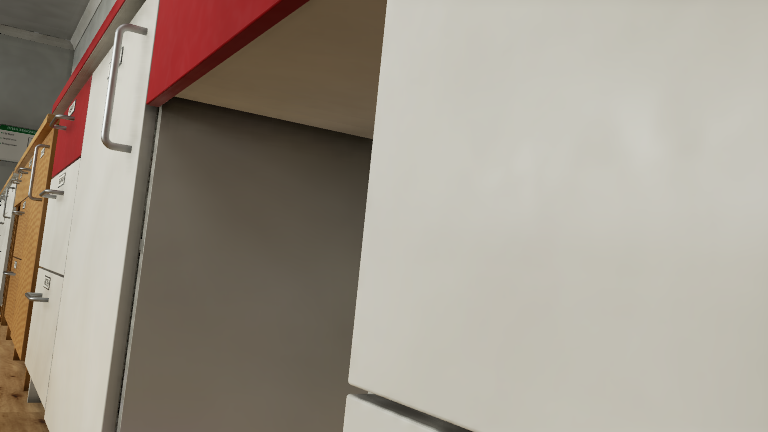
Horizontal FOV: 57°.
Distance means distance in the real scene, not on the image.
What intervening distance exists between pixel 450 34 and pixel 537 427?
6.51 inches

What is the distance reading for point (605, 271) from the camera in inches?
8.32

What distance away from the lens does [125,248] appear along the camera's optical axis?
2.856ft

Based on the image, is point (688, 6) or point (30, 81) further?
point (30, 81)

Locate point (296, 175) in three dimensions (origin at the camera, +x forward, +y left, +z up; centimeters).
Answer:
(97.5, 12.1, 5.6)

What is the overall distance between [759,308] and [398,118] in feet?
0.637

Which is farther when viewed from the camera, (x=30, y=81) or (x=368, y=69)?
(x=30, y=81)

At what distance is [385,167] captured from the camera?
335 millimetres

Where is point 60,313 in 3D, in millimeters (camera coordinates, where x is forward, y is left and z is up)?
(1344, 617, -186)

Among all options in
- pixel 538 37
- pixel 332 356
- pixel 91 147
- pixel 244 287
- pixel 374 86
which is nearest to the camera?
pixel 538 37

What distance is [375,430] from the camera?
1.022 feet

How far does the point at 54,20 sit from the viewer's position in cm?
770.0

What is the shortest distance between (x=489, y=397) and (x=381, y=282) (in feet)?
0.298

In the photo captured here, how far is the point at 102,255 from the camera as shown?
1.011m

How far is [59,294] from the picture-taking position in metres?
1.399

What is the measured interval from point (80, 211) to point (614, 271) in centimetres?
124.8

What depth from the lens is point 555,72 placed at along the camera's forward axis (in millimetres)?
242

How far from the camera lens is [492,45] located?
275 millimetres

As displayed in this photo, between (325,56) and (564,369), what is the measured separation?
1.597 ft

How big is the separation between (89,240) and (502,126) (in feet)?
3.364

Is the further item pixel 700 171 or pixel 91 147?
pixel 91 147

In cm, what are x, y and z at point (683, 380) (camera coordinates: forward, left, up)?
(18.4, -7.8, -4.3)

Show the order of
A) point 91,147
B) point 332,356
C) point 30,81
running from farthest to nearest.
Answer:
point 30,81, point 91,147, point 332,356
